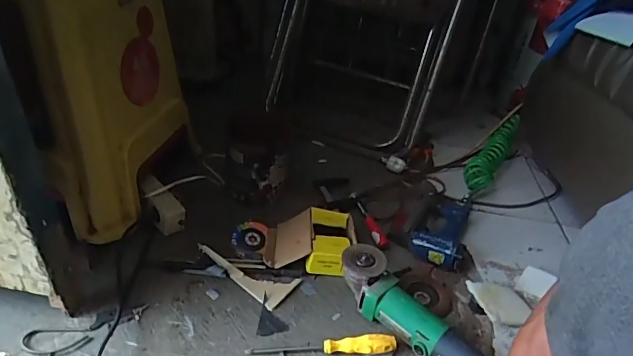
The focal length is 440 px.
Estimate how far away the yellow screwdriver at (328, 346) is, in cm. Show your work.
Edge pixels: (246, 354), (394, 336)
Physical size across the line of sight ≈ 22.4 cm
Apparent size = √((394 − 246)² + (354 − 336)²) = 149 px
Depth = focal length × physical size / apparent size = 440 × 22.4 / 149 = 66.1 cm
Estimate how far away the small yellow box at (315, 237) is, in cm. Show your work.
Edge pixels: (265, 242), (357, 242)
Physical size across the line of sight ≈ 17.0 cm
Apparent size = 357 − 265 = 92 px
Depth = focal length × physical size / apparent size = 440 × 17.0 / 92 = 81.3 cm
